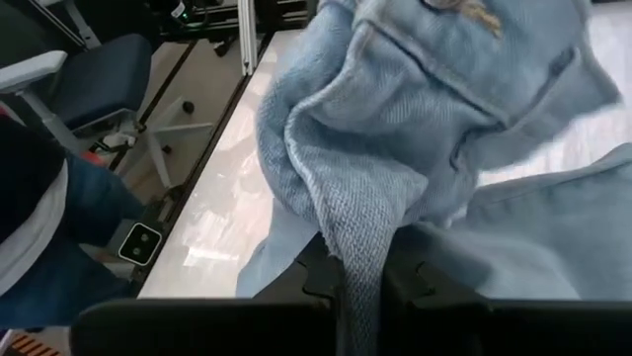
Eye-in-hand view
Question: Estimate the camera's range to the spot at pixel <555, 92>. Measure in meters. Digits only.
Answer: 0.119

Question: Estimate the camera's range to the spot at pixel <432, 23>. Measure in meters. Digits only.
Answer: 0.100

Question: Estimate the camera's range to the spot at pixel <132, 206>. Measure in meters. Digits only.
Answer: 0.856

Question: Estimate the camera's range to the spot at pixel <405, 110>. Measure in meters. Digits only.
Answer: 0.102

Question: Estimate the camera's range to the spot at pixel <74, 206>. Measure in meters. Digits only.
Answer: 0.705

